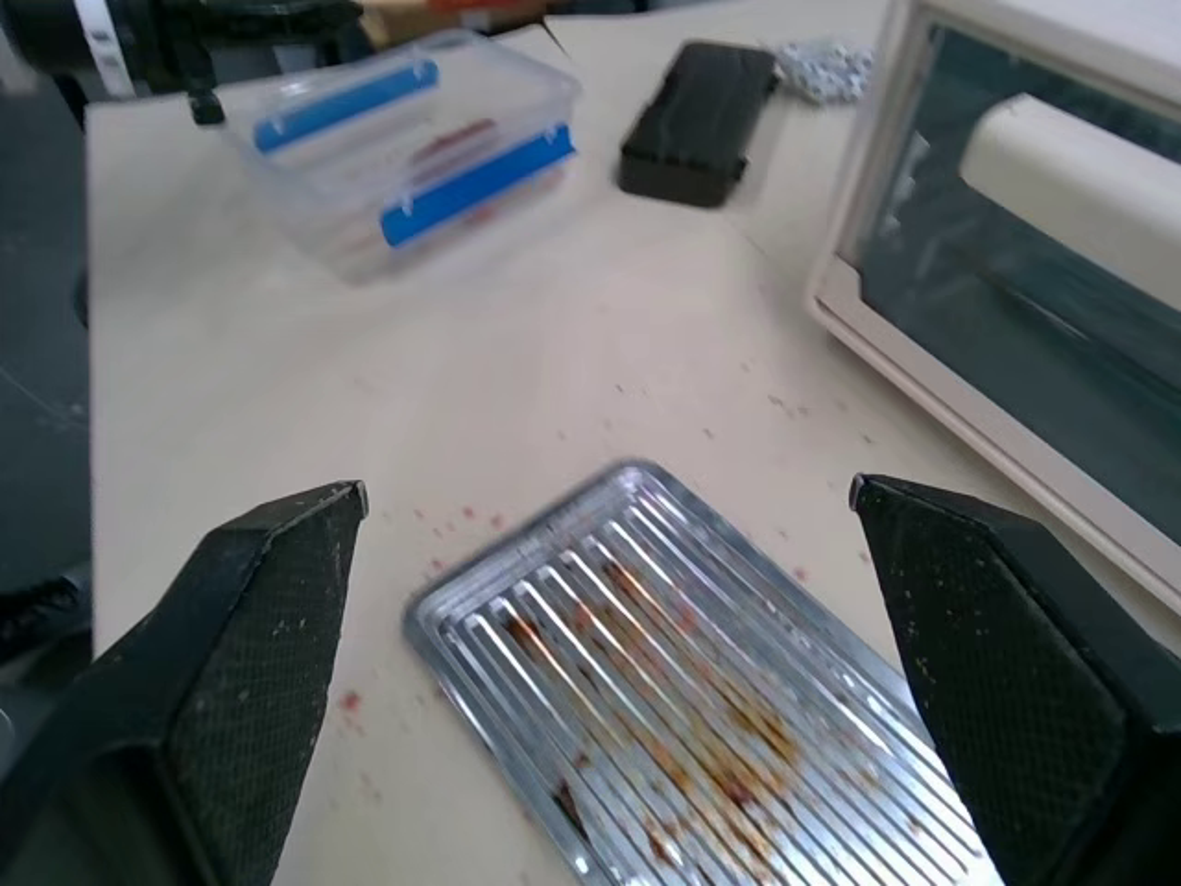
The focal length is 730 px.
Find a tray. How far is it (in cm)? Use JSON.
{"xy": [691, 724], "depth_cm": 27.2}
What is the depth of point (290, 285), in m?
0.438
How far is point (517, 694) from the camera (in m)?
0.278
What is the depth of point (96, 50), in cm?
32.4
